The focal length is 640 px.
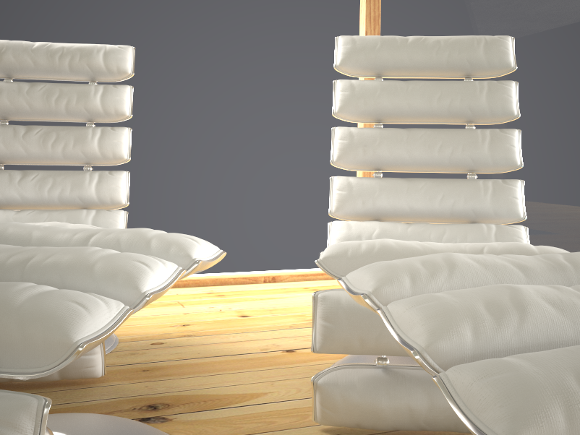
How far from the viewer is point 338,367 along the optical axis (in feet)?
4.37

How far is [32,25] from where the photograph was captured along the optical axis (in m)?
2.56

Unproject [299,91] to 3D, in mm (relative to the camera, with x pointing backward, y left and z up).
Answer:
(-2942, -45, 584)

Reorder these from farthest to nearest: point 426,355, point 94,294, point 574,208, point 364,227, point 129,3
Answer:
point 574,208
point 129,3
point 364,227
point 94,294
point 426,355

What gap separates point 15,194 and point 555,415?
1.92 metres

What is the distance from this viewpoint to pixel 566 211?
3495 millimetres

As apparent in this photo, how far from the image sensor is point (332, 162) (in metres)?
1.92

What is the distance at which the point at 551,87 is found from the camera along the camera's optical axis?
339 cm

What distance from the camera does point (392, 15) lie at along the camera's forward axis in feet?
10.0

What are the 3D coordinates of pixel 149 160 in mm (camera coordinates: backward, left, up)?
(-2757, 602, 244)

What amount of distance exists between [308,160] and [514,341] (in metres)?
2.35

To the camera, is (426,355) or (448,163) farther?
(448,163)

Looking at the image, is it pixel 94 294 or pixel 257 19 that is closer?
pixel 94 294

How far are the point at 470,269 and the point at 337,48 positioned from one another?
1.32 m

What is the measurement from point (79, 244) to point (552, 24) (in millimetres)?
3046

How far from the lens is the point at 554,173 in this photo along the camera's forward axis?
345 cm

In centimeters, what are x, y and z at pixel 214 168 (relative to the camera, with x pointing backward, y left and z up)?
(-285, 33, 22)

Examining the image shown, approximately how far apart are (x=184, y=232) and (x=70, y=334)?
6.78 feet

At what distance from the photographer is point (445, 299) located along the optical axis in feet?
2.34

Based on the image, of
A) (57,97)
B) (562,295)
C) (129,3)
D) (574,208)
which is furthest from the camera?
(574,208)

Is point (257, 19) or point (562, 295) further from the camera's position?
point (257, 19)

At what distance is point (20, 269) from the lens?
0.99 m

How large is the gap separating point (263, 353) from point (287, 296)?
780 millimetres
